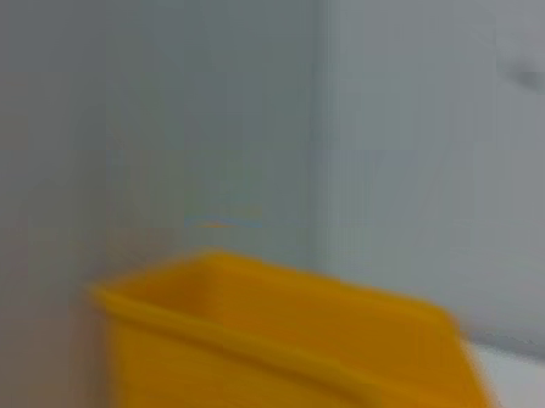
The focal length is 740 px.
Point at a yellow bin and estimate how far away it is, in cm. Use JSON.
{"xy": [242, 355], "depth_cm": 44.2}
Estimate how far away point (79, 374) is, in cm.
56.1
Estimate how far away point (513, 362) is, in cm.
74.8
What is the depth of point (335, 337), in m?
0.56
